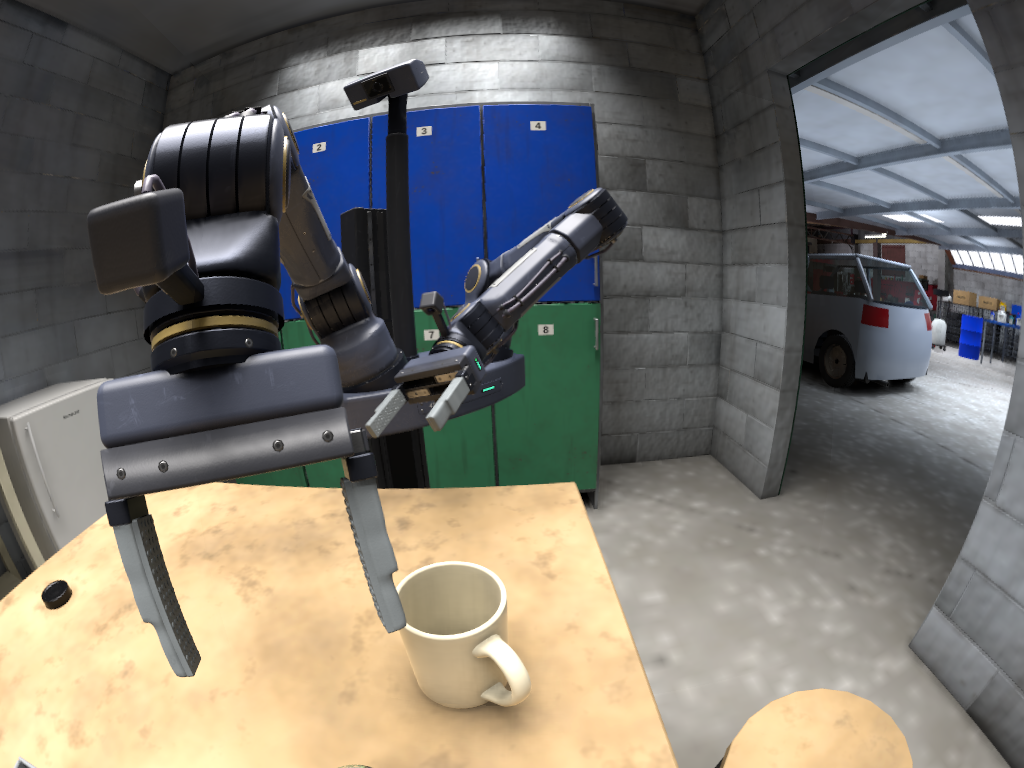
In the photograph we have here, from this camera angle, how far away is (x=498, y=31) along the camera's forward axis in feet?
5.411

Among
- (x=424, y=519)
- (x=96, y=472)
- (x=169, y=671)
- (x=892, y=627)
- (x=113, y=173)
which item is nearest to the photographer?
(x=169, y=671)

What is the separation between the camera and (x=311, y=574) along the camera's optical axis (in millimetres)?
389

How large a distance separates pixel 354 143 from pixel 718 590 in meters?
2.199

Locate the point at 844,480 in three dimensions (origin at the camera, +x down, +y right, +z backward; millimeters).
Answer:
(552, 1903, -1759)

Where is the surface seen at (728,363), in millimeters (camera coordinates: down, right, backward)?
(-114, 1205, -2063)

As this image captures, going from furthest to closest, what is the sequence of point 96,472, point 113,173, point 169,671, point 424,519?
point 113,173, point 96,472, point 424,519, point 169,671

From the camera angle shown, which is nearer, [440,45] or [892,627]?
[892,627]

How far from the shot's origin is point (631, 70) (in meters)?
1.727

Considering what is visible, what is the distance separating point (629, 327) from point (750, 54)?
1.624 meters

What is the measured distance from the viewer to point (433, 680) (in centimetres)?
23.0

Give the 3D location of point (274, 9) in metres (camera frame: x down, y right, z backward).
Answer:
(-2.109, -1.337, -1.328)

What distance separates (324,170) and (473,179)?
62.4cm

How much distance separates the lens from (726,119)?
1679mm

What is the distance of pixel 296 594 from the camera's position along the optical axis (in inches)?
13.94

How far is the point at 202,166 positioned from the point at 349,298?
531 millimetres

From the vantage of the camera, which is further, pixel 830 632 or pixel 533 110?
pixel 533 110

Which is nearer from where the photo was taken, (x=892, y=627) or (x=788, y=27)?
(x=892, y=627)

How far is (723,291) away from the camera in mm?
2055

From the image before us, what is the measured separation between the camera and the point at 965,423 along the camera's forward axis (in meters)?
2.120

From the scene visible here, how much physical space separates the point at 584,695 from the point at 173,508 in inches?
25.63

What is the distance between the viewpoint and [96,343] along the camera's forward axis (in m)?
1.390

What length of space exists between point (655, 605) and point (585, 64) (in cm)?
253.3
